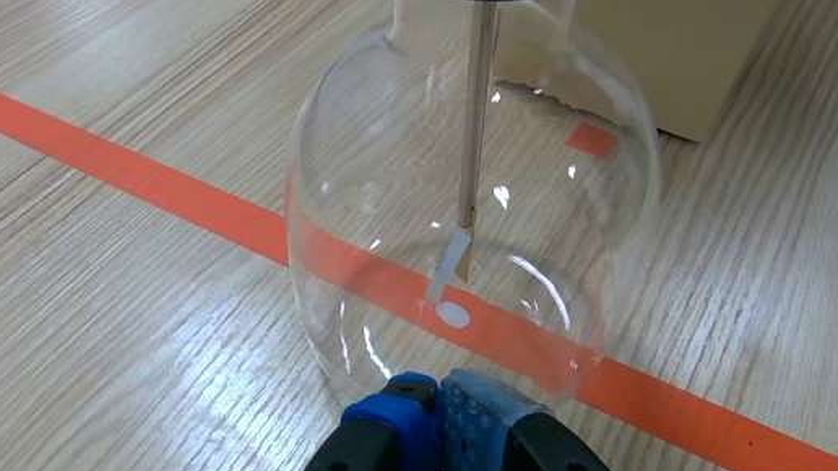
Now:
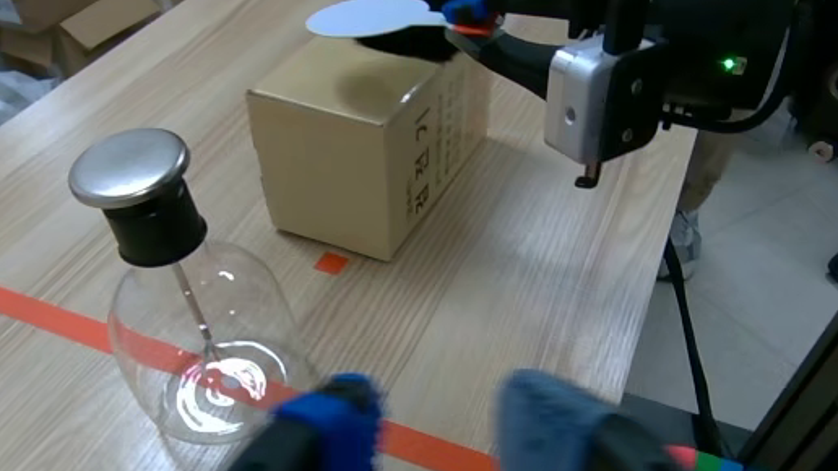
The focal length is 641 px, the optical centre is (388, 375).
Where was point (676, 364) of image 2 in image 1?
hidden
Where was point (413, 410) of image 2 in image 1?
[805, 413]
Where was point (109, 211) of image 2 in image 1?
out of view
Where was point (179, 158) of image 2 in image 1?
out of view
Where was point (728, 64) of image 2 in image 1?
out of view
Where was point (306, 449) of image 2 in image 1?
on the gripper
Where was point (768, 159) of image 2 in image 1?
out of view
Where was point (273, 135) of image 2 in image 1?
out of view
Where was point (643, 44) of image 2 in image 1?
out of view
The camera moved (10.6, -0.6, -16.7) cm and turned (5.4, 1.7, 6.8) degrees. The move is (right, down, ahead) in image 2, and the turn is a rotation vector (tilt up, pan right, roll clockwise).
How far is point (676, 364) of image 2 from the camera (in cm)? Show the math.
In image 1: hidden, so can't triangulate
Estimated depth ≈ 131.2 cm
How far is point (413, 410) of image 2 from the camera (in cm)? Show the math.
In image 1: (805, 413)
Lens distortion: small
With the camera's turn undone = (805, 413) rotated by (-5.4, -1.7, -6.8) degrees = (786, 425)
Shift in x = 786 − 413 = 373 px
Pixels from centre = 786 − 388 = 398 px
Depth = (focal length × move right − pixels from centre × move ahead) ÷ shift = (641 × 10.6 − 398 × (-16.7)) ÷ 373 = (6794.6 − (-6646.6)) ÷ 373 = 13441.2 ÷ 373 = 36.0 cm
